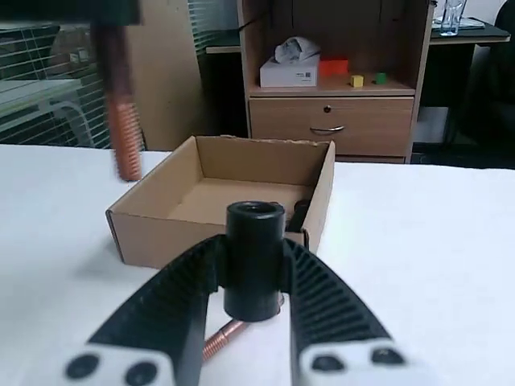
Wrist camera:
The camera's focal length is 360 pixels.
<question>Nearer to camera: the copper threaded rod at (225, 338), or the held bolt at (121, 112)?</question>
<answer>the held bolt</answer>
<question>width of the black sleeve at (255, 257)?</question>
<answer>1.9 cm</answer>
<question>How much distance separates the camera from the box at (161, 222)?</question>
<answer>26.3 cm</answer>
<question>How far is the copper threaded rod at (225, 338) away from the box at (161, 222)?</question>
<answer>9.5 cm</answer>
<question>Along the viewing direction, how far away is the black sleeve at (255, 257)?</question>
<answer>12.1 cm</answer>
